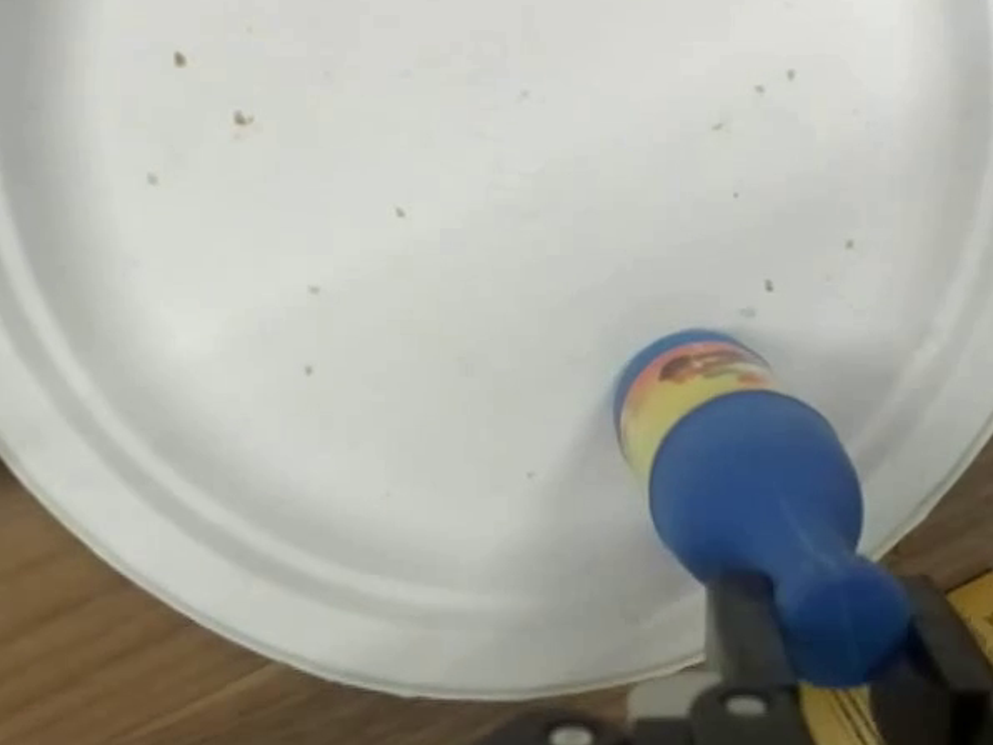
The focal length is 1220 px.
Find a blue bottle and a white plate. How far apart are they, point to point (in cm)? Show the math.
Blue bottle: at (737, 459), depth: about 18.4 cm
White plate: at (329, 150), depth: about 22.7 cm
Gap in the image plane: about 9.2 cm
Depth gap = 22.7 - 18.4 = 4.3 cm
Distance = sqrt(gap in the image plane^2 + depth gap^2) = sqrt(9.2^2 + 4.3^2) = 10.2 cm
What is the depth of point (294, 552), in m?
0.241
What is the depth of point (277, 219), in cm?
23.0
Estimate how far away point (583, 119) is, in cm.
23.1
